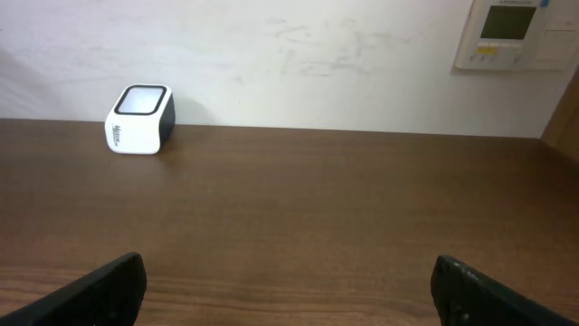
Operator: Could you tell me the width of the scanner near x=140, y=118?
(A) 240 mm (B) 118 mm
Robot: (B)
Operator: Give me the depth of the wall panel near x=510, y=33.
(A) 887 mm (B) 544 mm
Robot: (B)
